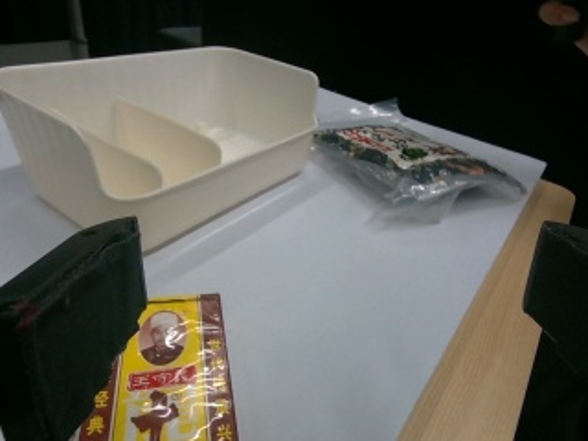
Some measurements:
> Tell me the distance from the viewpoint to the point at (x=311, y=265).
28.8 cm
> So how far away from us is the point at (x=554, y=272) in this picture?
8.1 cm
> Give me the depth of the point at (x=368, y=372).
21.8 cm
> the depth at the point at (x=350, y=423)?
19.3 cm
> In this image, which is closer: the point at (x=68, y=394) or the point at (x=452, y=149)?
the point at (x=68, y=394)
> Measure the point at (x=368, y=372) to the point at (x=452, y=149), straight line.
29.1 cm
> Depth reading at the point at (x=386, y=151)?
39.5 cm
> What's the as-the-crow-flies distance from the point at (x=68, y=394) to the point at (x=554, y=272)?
9.3 cm
